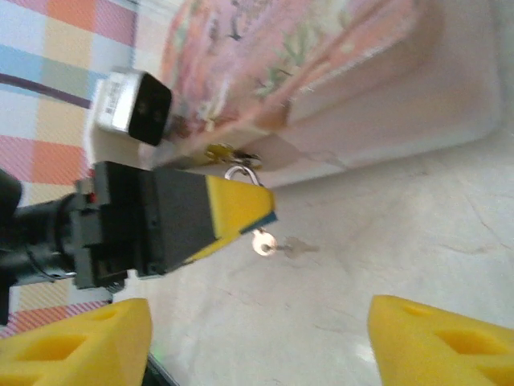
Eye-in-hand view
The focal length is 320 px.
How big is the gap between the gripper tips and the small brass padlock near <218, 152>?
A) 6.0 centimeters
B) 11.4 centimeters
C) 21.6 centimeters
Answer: B) 11.4 centimeters
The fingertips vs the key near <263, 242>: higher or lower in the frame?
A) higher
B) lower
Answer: B) lower
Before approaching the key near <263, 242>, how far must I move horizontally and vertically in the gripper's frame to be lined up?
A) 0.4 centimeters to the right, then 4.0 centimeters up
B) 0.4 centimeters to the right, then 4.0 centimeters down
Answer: B) 0.4 centimeters to the right, then 4.0 centimeters down
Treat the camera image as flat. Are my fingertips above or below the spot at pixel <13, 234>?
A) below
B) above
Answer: A) below
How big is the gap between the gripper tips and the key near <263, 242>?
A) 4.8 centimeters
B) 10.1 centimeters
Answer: B) 10.1 centimeters
